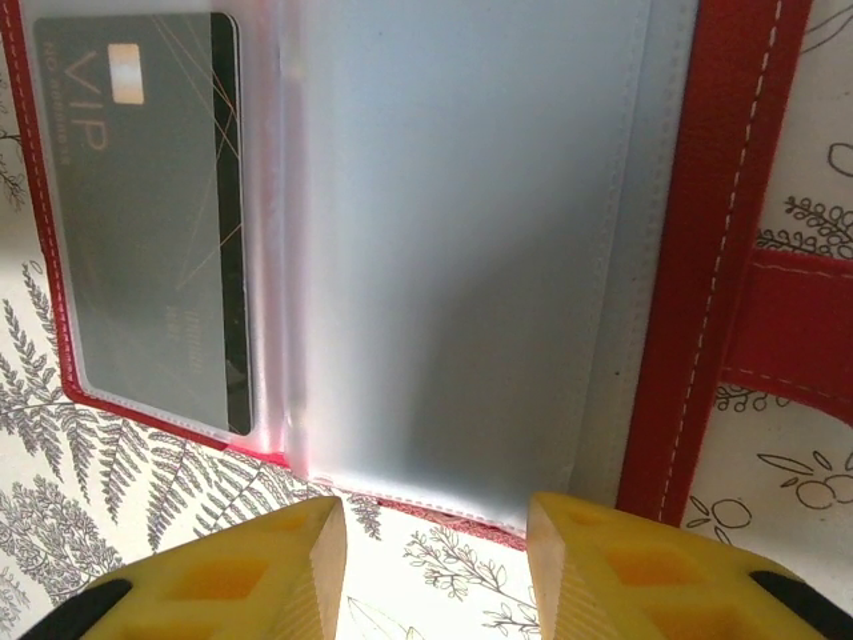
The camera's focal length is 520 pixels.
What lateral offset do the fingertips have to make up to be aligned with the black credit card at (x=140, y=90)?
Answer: 59 millimeters left
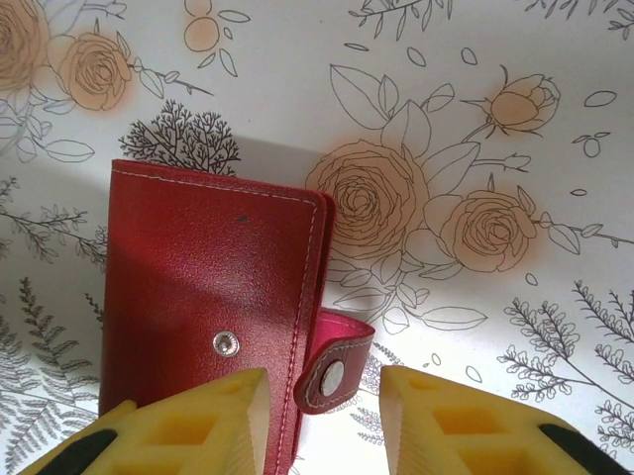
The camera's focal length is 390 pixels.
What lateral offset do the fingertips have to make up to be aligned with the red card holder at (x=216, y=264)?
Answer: 33 millimeters left
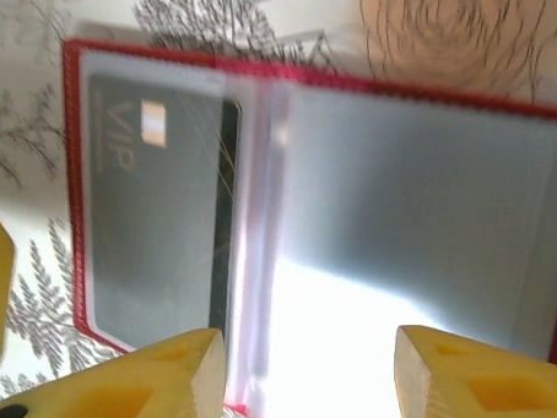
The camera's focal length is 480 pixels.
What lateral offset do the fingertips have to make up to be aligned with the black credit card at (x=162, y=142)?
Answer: 39 millimeters left
